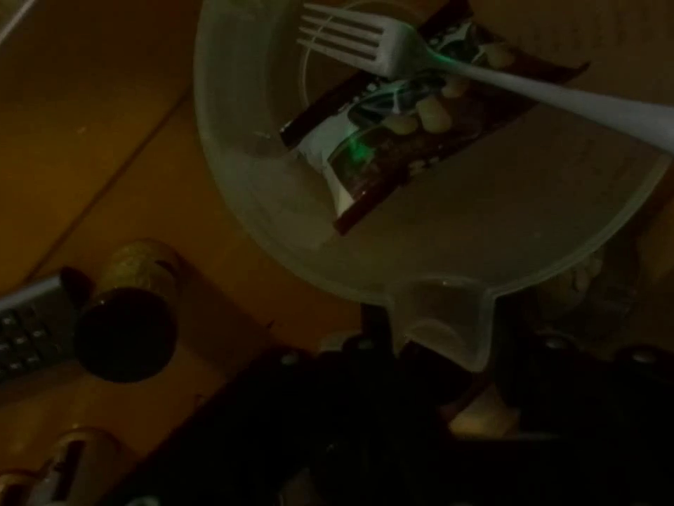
Input: Please compare the spot at pixel <16, 180> and the dark red snack packet at <394, 133> and say which is nearer to the camera.
Output: the dark red snack packet at <394, 133>
Input: depth from camera for the spot at pixel <197, 324>
Output: 34.6 centimetres
Input: Nearer to camera: the spot at pixel <408, 246>, or the spot at pixel <656, 223>?
Output: the spot at pixel <408, 246>
Input: Let me know the depth of the spot at pixel <391, 262>.
Output: 18.4 centimetres
Input: the depth at the spot at pixel <24, 96>?
Output: 27.9 centimetres
Input: camera to the spot at pixel <498, 81> distance pls
Output: 17.6 centimetres
Input: Determine the distance from the dark red snack packet at <394, 133> to the spot at pixel <391, 262>.
Output: 5.2 centimetres
